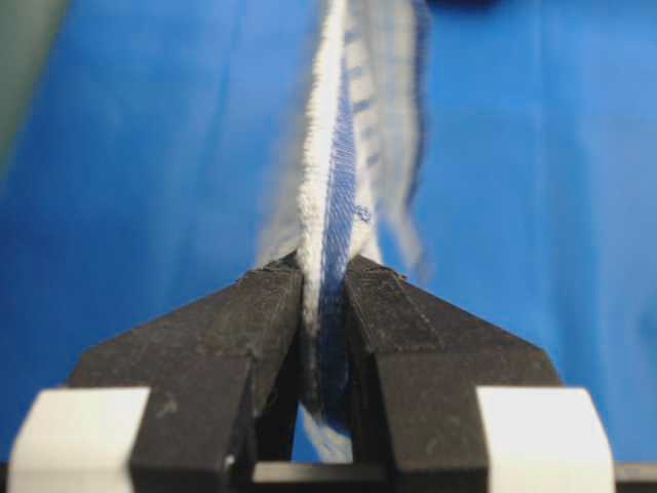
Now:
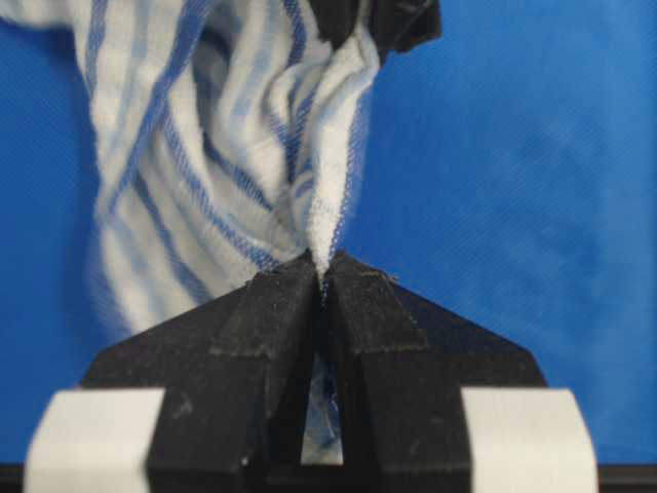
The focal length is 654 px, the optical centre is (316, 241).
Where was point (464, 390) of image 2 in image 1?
on the gripper
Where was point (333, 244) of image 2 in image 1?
moved
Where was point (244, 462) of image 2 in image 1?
on the gripper
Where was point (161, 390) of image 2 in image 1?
on the gripper
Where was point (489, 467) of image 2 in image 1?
on the gripper
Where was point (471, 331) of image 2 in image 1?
on the gripper
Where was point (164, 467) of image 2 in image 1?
on the gripper
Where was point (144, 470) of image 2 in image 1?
on the gripper
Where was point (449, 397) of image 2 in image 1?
on the gripper
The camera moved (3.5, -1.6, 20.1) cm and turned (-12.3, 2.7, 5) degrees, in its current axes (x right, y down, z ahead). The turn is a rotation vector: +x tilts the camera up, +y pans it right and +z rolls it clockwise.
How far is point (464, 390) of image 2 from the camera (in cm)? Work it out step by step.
In image 1: it moves with the camera, so can't triangulate
Depth ≈ 7.9 cm
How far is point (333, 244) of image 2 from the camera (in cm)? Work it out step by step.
In image 1: it moved, so can't triangulate
Depth ≈ 13.7 cm
